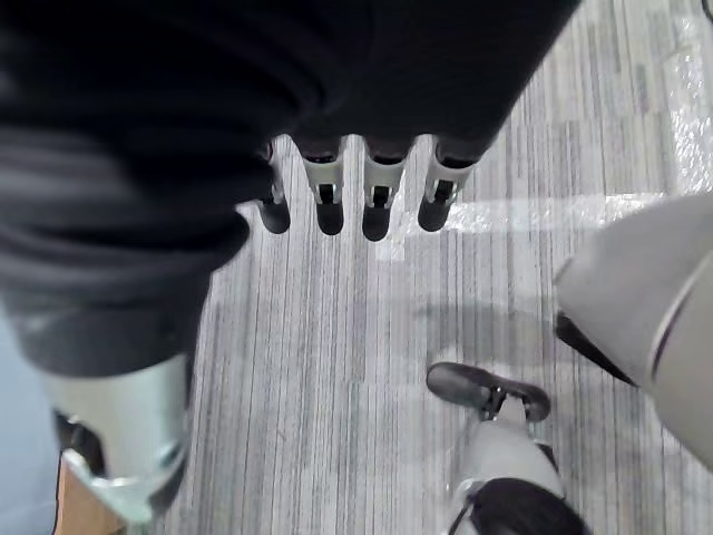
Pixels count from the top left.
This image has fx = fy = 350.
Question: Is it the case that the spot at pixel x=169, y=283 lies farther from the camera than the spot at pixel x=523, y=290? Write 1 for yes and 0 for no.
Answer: 0

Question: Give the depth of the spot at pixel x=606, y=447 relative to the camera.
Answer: Roughly 22.0 in.

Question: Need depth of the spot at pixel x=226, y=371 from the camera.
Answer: Roughly 29.1 in.

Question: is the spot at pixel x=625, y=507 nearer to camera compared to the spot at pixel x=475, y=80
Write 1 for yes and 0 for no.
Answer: 0

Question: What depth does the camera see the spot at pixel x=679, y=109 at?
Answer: Roughly 21.7 in.

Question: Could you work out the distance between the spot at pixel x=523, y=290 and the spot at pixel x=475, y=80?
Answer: Roughly 23.3 in.

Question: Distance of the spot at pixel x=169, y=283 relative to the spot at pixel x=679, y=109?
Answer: Roughly 31.8 in.

